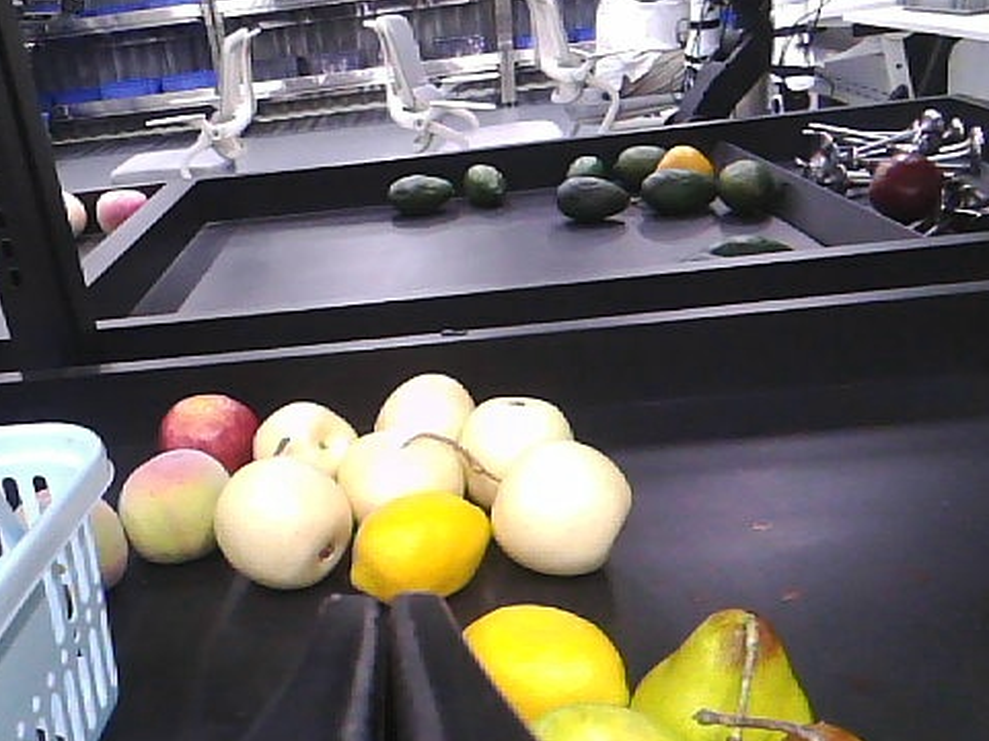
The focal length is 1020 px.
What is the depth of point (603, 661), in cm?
46.3
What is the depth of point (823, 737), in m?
0.352
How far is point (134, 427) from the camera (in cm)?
86.8
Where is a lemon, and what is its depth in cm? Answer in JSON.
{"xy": [418, 542], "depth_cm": 58.3}
